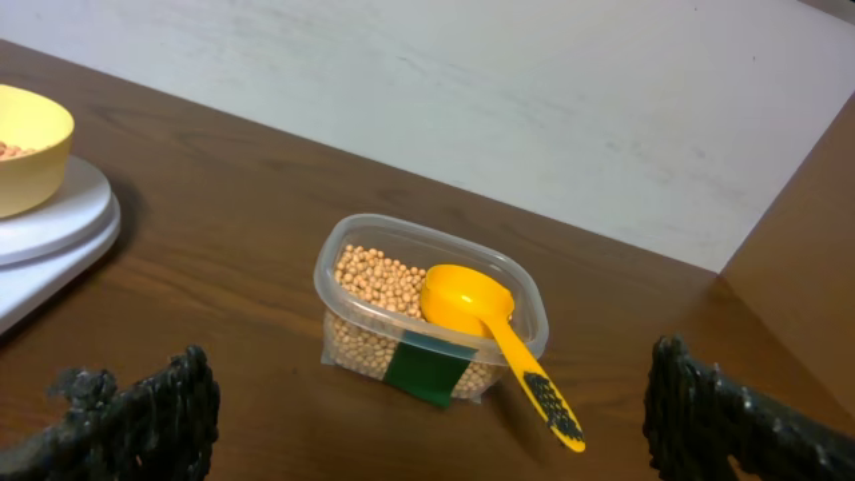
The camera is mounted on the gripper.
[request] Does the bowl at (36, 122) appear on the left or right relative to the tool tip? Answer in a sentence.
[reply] The side of the gripper that the bowl at (36, 122) is on is the left.
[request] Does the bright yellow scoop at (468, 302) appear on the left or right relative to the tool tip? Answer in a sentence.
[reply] The side of the gripper that the bright yellow scoop at (468, 302) is on is the right.
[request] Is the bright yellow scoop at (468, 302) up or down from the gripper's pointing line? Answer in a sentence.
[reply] For pointing at the bright yellow scoop at (468, 302), the required vertical shift in gripper coordinates is down.
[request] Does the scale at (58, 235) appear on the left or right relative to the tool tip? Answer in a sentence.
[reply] The side of the gripper that the scale at (58, 235) is on is the left.
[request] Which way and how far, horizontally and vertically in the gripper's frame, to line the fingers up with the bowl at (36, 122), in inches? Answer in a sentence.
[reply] The in-plane displacement from the gripper axis to the bowl at (36, 122) amounts to 10.6 in left and 0.8 in up.
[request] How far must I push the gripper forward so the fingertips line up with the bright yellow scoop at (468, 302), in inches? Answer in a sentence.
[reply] Moving straight along its axis, the tool tip reaches the level of the bright yellow scoop at (468, 302) after 6.8 in.
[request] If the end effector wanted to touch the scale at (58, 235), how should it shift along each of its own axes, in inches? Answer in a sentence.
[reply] Using the gripper's own axes, the move from the fingertips to the scale at (58, 235) is 8.9 in left, 1.5 in down and 6.6 in forward.
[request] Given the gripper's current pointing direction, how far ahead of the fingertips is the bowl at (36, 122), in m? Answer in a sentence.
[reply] Projected onto the approach axis, the distance from the fingertips to the bowl at (36, 122) comes to 0.231 m.
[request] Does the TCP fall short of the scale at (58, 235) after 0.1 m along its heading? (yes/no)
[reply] yes
